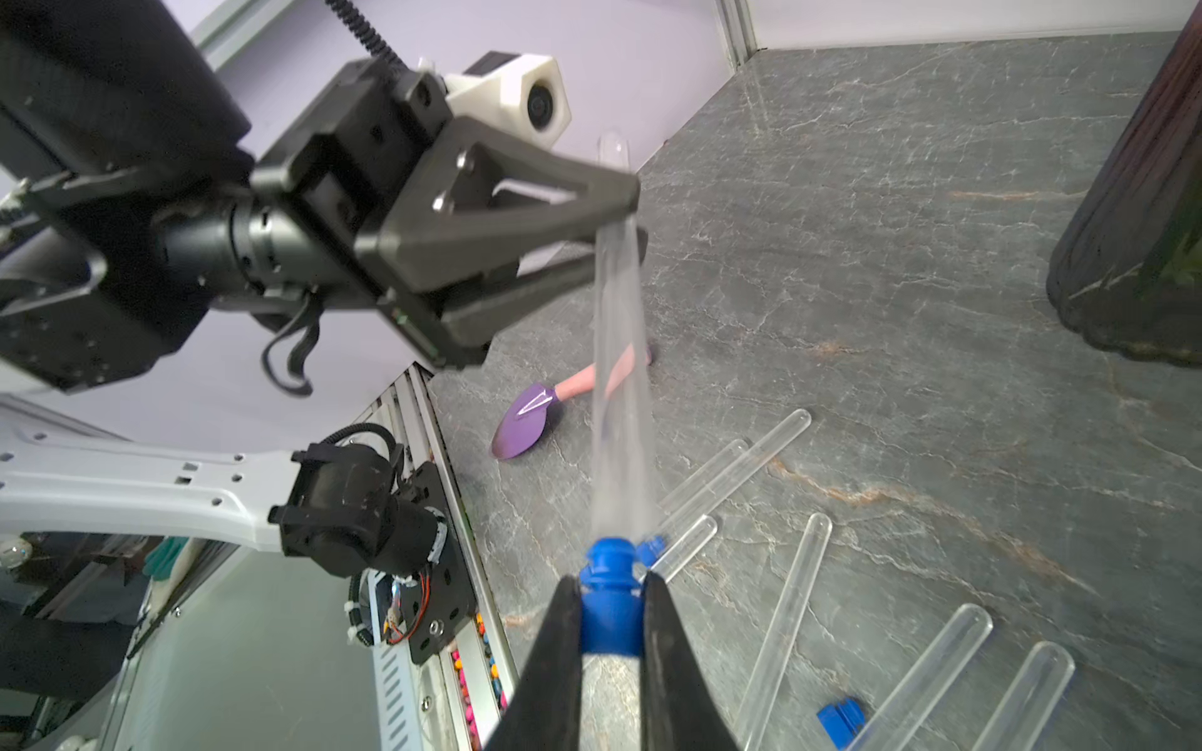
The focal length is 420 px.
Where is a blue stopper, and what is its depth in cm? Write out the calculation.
Location: (611, 629)
Opposite edges: (581, 598), (639, 597)
Size in pixels = √((639 − 581)² + (598 − 597)²) = 58 px
True size ≈ 1.2 cm
Depth = focal length × true size ÷ size in pixels = 420 × 1.2 ÷ 58 = 8.7 cm
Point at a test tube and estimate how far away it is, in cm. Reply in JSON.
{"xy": [1033, 699], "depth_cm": 19.5}
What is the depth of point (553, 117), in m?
0.202
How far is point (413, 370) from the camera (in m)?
0.660
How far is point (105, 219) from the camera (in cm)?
14.6
